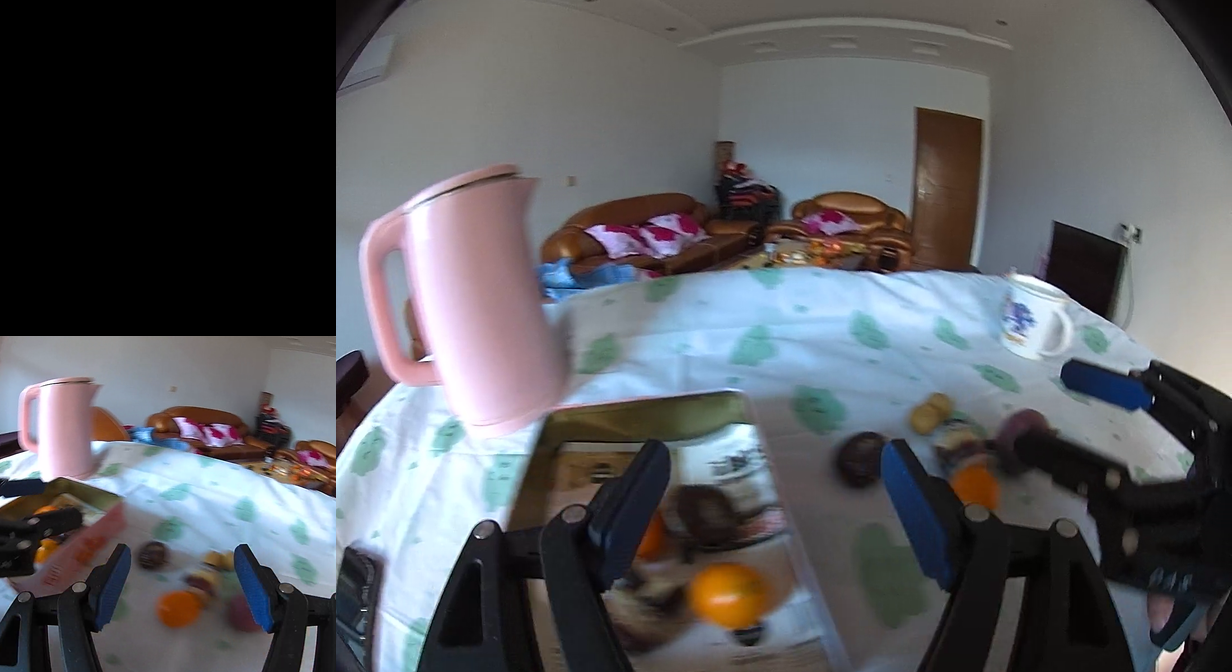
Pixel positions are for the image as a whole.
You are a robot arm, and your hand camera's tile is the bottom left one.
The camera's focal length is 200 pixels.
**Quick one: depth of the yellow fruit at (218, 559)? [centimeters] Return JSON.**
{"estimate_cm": 23.3}

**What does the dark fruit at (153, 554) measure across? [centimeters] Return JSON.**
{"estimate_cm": 3.8}

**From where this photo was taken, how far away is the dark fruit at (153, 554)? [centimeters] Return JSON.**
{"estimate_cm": 22.3}

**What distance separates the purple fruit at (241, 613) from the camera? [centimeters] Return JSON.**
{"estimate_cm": 15.0}

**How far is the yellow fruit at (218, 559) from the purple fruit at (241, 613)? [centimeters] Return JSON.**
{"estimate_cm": 8.8}

